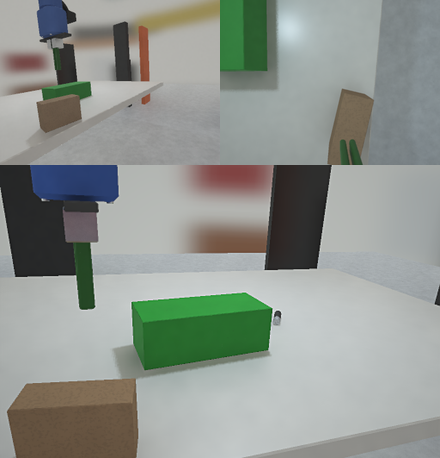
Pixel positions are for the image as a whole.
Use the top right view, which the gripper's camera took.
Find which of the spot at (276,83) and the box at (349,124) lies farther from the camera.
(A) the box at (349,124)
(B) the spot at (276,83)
(B) the spot at (276,83)
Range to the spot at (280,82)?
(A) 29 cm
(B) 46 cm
(A) 29 cm
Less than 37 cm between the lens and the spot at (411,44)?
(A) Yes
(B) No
(B) No
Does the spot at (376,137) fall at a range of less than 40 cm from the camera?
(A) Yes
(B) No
(B) No
